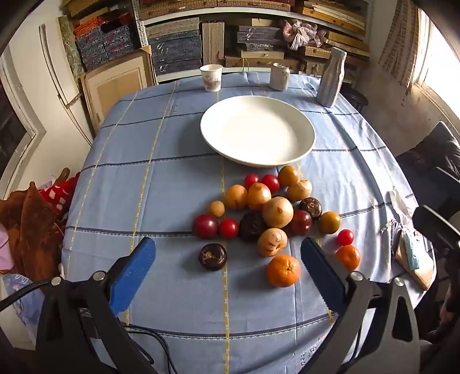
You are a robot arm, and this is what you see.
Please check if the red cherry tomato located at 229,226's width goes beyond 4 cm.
No
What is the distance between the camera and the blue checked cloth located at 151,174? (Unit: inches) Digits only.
13.3
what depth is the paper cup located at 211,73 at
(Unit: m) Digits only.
0.456
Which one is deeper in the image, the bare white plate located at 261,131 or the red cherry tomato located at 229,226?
bare white plate
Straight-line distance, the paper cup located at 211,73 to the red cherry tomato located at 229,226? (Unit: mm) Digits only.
459
